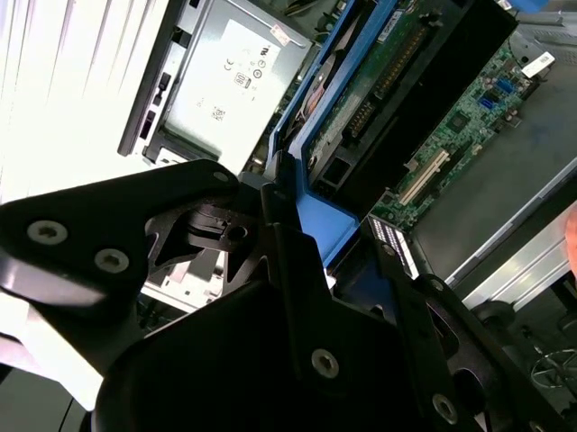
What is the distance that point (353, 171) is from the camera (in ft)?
0.429

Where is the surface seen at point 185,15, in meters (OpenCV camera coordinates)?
(-0.072, -0.141, 0.251)

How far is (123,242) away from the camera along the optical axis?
0.073 m

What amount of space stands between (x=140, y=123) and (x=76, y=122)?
24.6 cm

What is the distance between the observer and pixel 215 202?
0.104 m

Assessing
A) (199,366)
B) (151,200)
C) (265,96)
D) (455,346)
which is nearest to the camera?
(199,366)

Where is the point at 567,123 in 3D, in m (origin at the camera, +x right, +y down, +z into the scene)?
(0.261, -0.085, 0.329)

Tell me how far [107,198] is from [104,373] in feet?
0.126

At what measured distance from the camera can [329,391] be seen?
0.204ft

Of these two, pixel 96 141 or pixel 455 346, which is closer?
pixel 455 346

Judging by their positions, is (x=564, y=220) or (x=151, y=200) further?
(x=564, y=220)

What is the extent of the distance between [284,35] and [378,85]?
0.170 metres

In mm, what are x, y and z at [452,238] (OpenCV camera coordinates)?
(186, 28, 400)

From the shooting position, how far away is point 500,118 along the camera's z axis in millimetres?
419

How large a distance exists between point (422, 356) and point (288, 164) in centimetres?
9.6

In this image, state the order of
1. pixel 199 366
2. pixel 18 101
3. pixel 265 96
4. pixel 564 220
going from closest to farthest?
pixel 199 366, pixel 265 96, pixel 18 101, pixel 564 220

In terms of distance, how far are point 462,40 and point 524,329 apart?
2007 millimetres

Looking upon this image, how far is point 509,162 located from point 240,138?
289mm

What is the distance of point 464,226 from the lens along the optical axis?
0.391 meters

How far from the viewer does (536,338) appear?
67.08 inches

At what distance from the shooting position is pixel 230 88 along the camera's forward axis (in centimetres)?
28.4

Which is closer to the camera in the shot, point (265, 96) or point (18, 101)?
point (265, 96)

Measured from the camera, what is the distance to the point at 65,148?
19.28 inches
